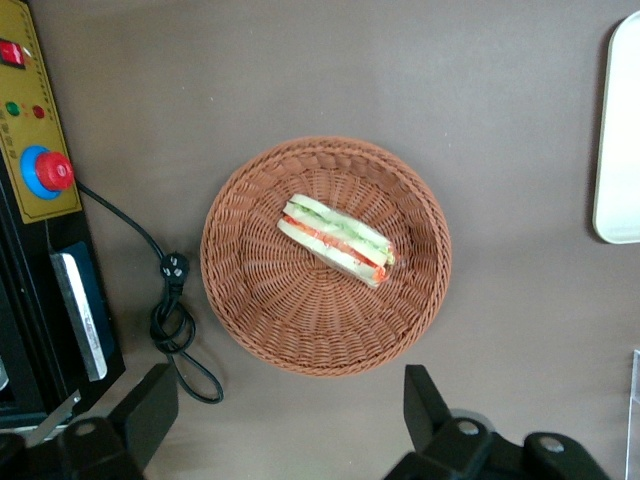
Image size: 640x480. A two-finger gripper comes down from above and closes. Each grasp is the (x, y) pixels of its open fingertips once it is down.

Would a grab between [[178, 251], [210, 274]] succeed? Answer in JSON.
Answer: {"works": false, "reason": "finger_hits_object"}

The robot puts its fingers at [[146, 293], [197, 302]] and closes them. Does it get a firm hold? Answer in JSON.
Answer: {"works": true}

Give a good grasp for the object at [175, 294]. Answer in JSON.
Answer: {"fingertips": [[148, 300], [193, 301]]}

